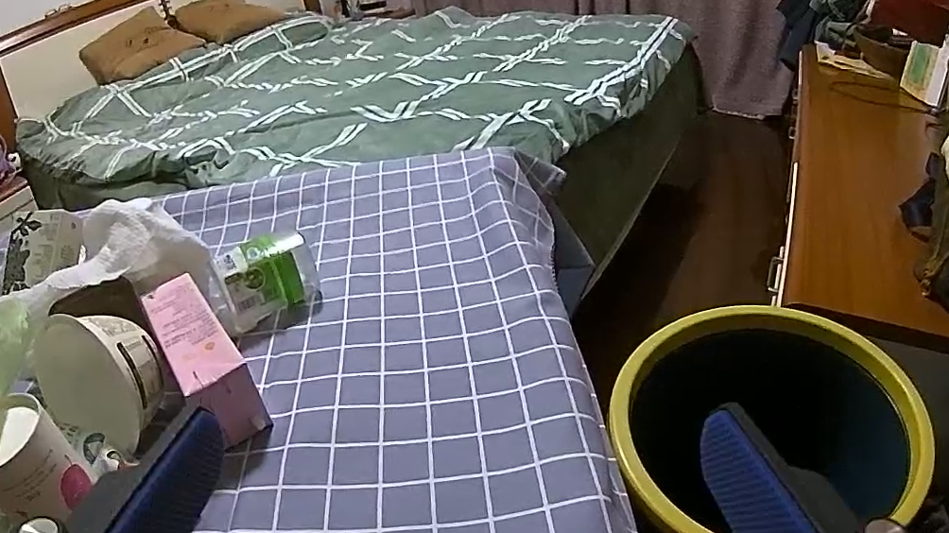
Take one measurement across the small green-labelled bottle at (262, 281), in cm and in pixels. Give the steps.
True size ~ 5.9 cm
Endpoints: (244, 242), (279, 316)
Apparent size = sqrt((279 - 244)**2 + (316 - 242)**2) = 82 px
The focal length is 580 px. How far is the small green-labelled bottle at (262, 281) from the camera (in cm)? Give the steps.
Distance = focal length * true size / apparent size = 580 * 5.9 / 82 = 41.7 cm
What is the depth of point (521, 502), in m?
0.257
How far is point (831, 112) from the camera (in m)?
1.140
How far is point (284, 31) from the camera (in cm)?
243.8
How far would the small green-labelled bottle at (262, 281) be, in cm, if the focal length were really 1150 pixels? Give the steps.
Distance = focal length * true size / apparent size = 1150 * 5.9 / 82 = 82.7 cm
